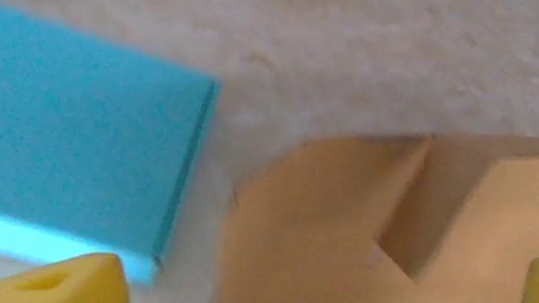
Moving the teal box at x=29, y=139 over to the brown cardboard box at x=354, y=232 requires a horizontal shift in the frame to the right.
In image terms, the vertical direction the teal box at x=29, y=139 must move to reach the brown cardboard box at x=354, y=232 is down.
